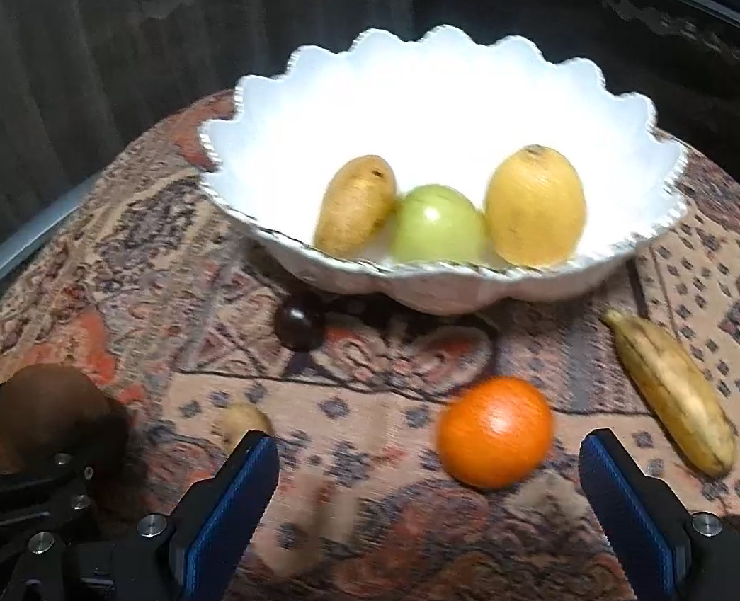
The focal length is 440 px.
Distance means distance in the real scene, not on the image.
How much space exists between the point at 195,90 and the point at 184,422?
1.459 feet

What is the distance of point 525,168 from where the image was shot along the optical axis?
0.183m

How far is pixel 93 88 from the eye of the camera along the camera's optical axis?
0.373 meters

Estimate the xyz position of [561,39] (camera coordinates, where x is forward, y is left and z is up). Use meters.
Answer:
(0.416, -0.216, 0.316)

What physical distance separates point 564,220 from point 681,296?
10.5 centimetres

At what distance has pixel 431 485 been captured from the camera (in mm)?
164

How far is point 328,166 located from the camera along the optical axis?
0.291m

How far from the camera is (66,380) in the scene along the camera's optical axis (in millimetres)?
150

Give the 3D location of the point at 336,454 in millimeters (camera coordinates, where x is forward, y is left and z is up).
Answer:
(176, 15, -64)

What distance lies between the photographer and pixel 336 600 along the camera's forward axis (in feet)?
0.446

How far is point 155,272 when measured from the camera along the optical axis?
0.826ft

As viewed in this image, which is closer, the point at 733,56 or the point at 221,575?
the point at 221,575

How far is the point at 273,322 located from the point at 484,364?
10.3 centimetres

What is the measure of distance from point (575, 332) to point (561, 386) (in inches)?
1.33

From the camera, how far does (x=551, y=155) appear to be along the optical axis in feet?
0.598

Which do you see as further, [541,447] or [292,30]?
[292,30]

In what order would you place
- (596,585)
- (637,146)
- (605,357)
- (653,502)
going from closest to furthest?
(653,502), (596,585), (605,357), (637,146)

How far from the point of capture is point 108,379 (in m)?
0.203

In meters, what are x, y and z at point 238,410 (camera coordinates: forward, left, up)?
(0.172, 0.055, -0.045)

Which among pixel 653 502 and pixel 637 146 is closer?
pixel 653 502

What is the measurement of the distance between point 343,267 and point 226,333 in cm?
9.1

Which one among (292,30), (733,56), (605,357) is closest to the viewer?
(605,357)

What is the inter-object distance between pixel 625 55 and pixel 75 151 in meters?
0.629
